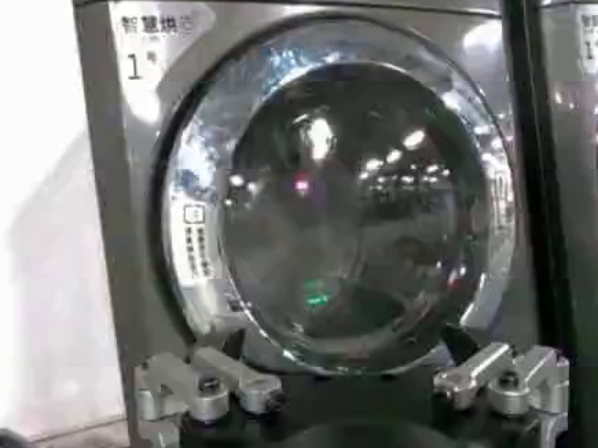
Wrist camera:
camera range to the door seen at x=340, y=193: 0.706 m
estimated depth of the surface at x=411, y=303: 0.739 m
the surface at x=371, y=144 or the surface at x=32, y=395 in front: The surface at x=371, y=144
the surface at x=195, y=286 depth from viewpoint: 0.585 m
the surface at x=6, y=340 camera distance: 1.203 m
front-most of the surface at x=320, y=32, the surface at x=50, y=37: The surface at x=320, y=32
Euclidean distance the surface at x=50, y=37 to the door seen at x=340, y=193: 0.979 m
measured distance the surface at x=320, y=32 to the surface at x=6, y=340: 1.119 m
